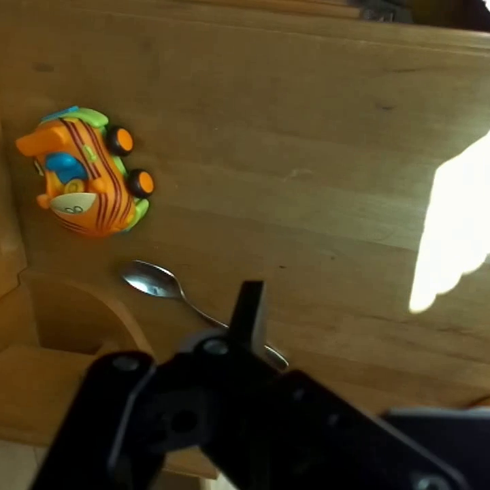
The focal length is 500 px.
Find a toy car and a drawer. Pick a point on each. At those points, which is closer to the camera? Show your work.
Toy car: pixel (92, 177), depth ≈ 44.5 cm
Drawer: pixel (0, 391), depth ≈ 36.0 cm
Depths: 36.0 < 44.5
Closer: drawer
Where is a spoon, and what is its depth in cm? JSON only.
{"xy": [154, 279], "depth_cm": 53.1}
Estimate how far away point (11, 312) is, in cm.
54.9
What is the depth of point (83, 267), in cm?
55.5
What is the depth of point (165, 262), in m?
0.532
